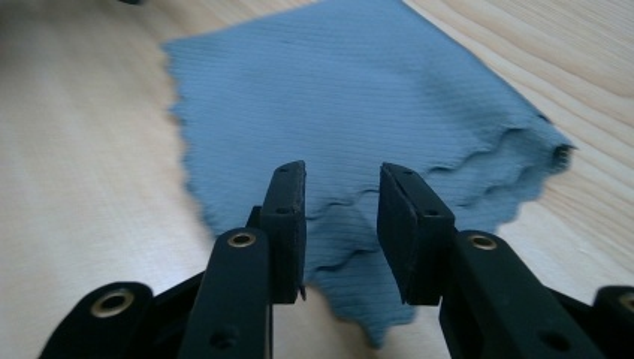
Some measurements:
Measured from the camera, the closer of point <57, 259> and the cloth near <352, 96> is point <57, 259>.
